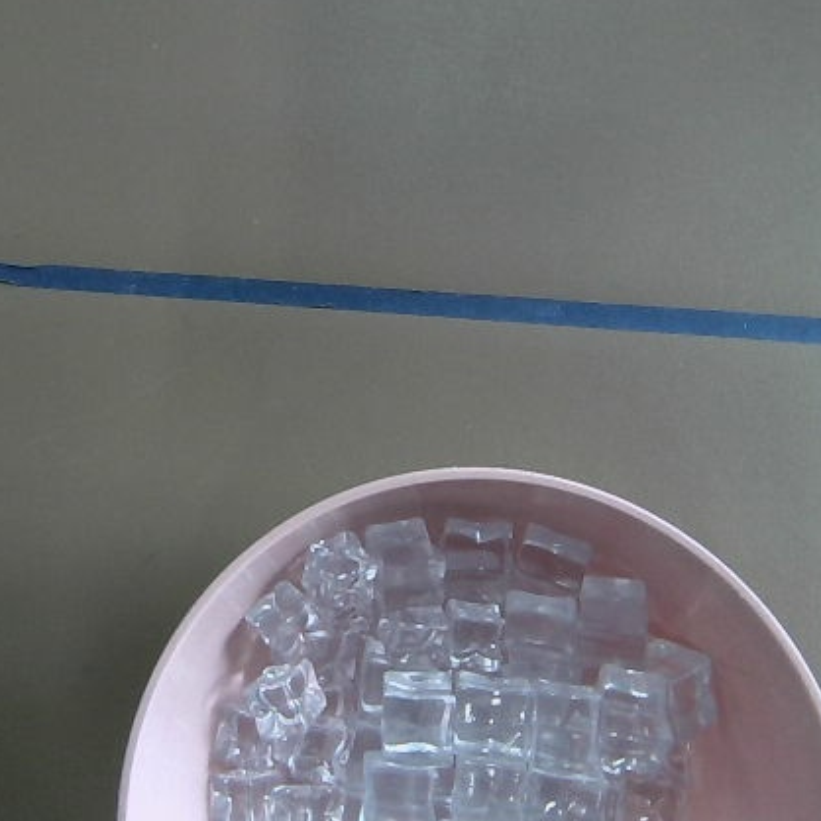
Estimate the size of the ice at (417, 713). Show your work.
True size ≈ 2.5 cm
Edges: (417, 672), (417, 751)
Size in pixels = 751 - 672 = 79 px
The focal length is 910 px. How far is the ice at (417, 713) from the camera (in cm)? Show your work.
Depth = focal length * true size / size in pixels = 910 * 2.5 / 79 = 28.8 cm
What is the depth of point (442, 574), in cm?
30.4
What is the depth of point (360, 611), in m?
0.301
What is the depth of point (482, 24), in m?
0.372
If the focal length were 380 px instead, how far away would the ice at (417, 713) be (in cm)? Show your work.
Depth = focal length * true size / size in pixels = 380 * 2.5 / 79 = 12.0 cm
